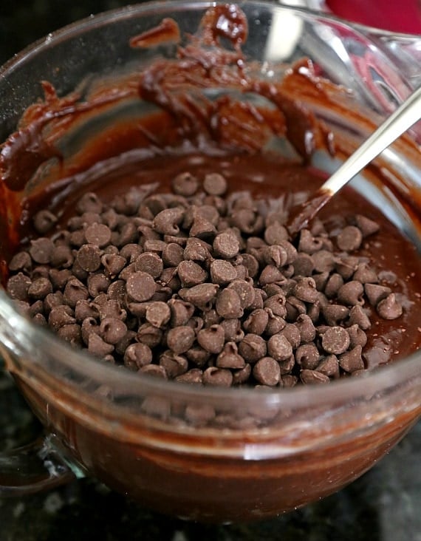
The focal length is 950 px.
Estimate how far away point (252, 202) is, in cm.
39.8
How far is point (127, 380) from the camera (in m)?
0.276
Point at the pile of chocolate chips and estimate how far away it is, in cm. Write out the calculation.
Pixel: (202, 287)
Endpoints: (9, 264), (399, 314)
Size in pixels = √((399 - 9)² + (314 - 264)²) = 393 px
Physical size ≈ 14.5 cm
Depth = focal length × physical size / size in pixels = 950 × 14.5 / 393 = 35.1 cm
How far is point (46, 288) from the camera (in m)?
0.351
